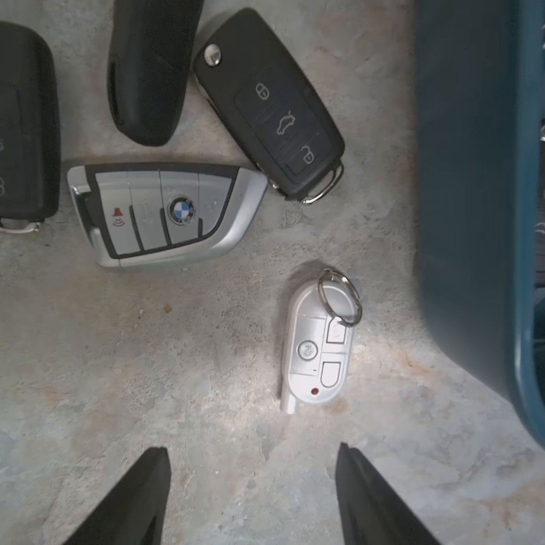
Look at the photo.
What horizontal-and-vertical displacement aligns the gripper with the three-button key at column 4, row 124? I need it in millimeters. Count right and up as positive.
-89, 87
Distance of the silver key fob at column 166, row 215 from the gripper fingertips? I need it in millimeters.
87
How far is the three-button key at column 4, row 124 beyond where the jaws currently end, along the gripper axis? I need it in millimeters.
58
